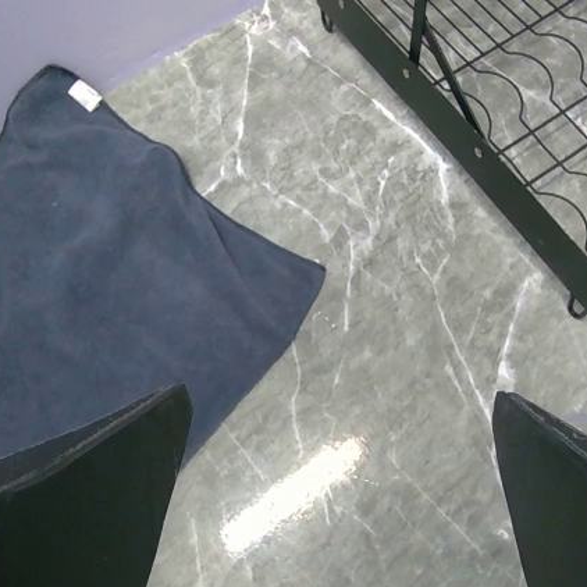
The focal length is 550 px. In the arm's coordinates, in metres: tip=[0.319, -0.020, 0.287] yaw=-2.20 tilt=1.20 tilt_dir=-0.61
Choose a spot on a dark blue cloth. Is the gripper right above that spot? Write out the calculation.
Dark blue cloth: pixel (86, 285)
Where the gripper would land: (374, 477)
Gap right in the picture ≈ -0.239 m
Gap up in the picture ≈ 0.151 m
Picture right, in the arm's axes = (cos(yaw), sin(yaw)) = (cos(-2.20), sin(-2.20)) = (-0.589, -0.808)
Picture up, in the arm's axes = (-sin(yaw), cos(yaw)) = (0.808, -0.589)
Move = gap right * picture right + gap up * picture up = -0.239 * (-0.589, -0.808) + 0.151 * (0.808, -0.589) = (0.263, 0.104) m
New position = tip + move = (0.319, -0.020) + (0.263, 0.104) = (0.582, 0.084) m
Length of the move = sqrt(0.263^2 + 0.104^2) = 0.283 m
Lined up (within 0.02 m)? 0.283 >= 0.02, so no
